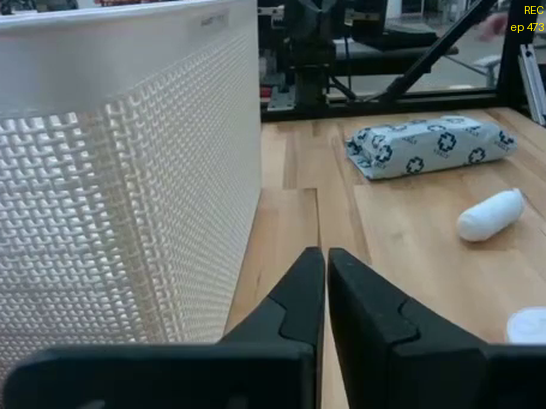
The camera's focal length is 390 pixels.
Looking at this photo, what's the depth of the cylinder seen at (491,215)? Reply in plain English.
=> The depth of the cylinder seen at (491,215) is 35.9 cm.
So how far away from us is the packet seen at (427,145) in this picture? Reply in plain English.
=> In this image, the depth of the packet seen at (427,145) is roughly 49.1 cm.
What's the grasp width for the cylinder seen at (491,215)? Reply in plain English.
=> The width across the cylinder seen at (491,215) works out to 3.3 cm.
